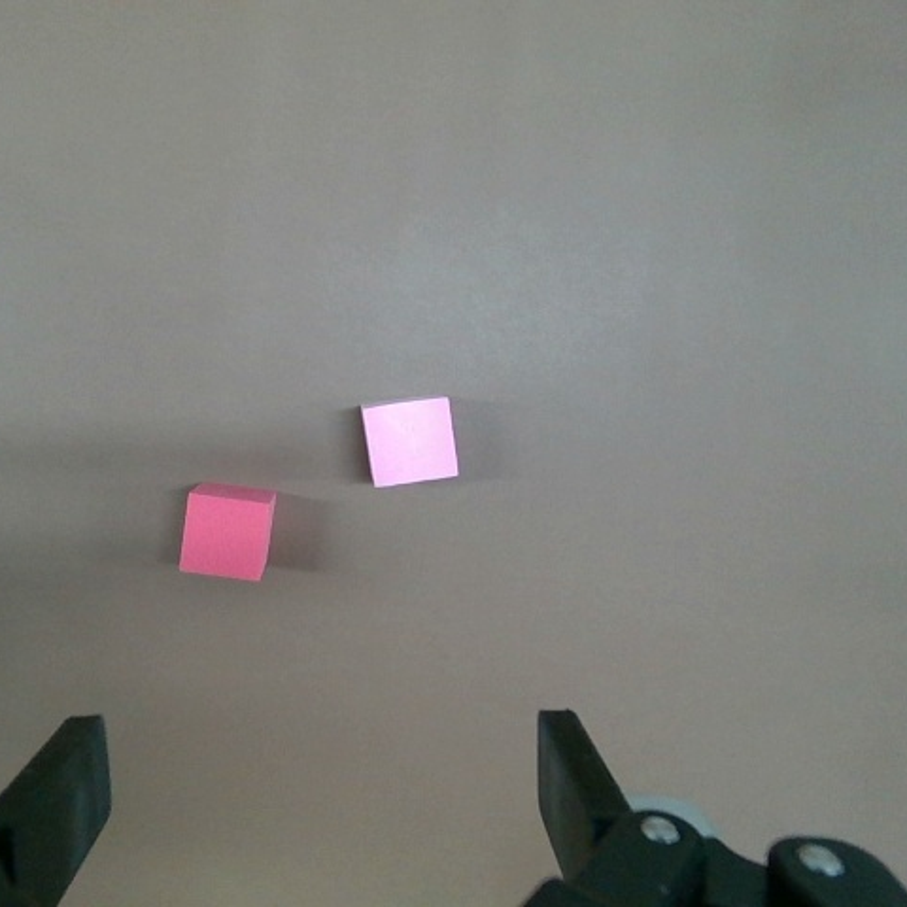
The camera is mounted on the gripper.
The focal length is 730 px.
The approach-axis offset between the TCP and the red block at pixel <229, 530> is 371 mm.
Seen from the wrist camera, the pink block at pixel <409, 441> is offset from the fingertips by 41 mm to the right.
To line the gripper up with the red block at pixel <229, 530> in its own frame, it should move 91 mm to the left and 37 mm down.
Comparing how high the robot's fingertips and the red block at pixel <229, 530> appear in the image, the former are lower.
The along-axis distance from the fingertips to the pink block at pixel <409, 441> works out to 374 mm.
